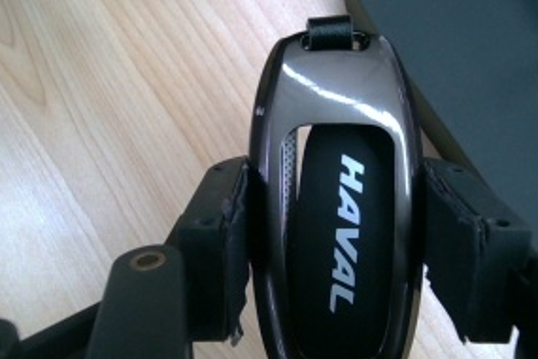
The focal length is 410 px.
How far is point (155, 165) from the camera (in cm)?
22.1
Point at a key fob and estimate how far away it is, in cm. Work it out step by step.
Pixel: (335, 214)
Edges: (253, 211), (414, 211)
Span in the image = 414 - 253 = 161 px
True span ≈ 3.5 cm
Distance = focal length · true span / span in the image = 410 · 3.5 / 161 = 8.9 cm
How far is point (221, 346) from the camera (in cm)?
21.1
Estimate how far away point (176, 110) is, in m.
0.22
